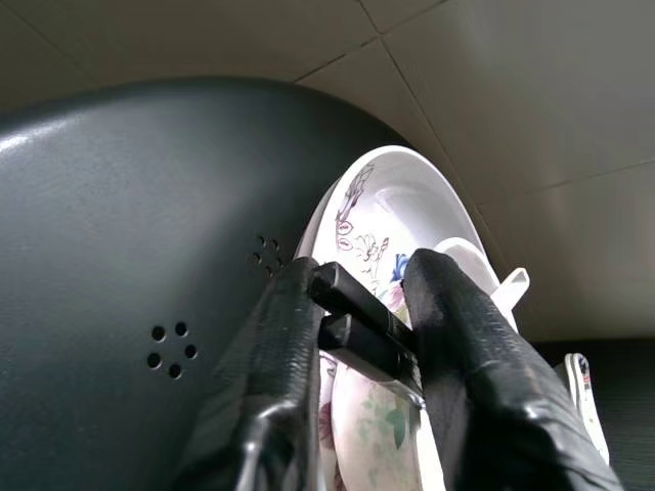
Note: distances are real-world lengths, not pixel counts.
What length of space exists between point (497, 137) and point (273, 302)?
12.09 inches

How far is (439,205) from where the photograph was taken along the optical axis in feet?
0.891

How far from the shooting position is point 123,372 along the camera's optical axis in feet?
0.358

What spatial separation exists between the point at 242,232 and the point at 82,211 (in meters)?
0.056

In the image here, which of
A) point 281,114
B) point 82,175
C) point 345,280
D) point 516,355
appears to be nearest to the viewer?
point 516,355

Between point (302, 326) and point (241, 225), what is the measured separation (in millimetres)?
91

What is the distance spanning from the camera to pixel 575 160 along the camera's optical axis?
13.48 inches

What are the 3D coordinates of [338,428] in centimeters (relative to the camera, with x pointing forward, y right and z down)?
(13.8, 0.4, 6.3)

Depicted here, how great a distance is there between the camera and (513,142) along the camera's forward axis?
1.104 feet

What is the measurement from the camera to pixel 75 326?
0.338 feet

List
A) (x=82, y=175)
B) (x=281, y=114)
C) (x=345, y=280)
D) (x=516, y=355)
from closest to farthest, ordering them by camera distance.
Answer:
(x=516, y=355) → (x=345, y=280) → (x=82, y=175) → (x=281, y=114)

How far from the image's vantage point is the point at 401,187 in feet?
0.813

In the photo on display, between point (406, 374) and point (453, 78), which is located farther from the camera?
point (453, 78)

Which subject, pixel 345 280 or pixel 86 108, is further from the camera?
pixel 86 108

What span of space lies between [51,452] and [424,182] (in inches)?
8.67

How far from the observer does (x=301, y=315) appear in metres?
0.076

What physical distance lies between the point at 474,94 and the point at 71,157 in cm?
27.6

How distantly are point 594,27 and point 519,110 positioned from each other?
0.226 ft

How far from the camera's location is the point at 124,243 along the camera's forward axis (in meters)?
0.119

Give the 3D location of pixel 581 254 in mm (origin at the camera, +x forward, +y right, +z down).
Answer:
(443, 273, 15)

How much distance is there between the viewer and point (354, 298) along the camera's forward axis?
86 millimetres

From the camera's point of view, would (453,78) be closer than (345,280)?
No

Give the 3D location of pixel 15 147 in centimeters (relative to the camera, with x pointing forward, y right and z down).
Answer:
(10.3, -7.7, -2.3)
